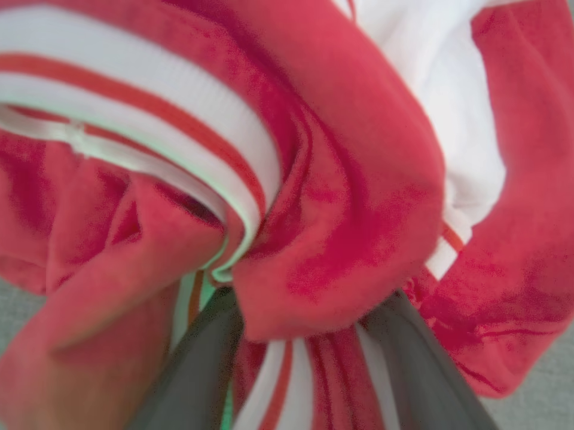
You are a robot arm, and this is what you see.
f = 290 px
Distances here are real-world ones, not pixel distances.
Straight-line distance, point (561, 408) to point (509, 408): 21 millimeters.
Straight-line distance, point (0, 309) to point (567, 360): 188 millimeters.
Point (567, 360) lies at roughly 89 millimeters from the camera.
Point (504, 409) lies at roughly 89 millimeters from the camera.
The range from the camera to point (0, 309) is 99 millimeters.
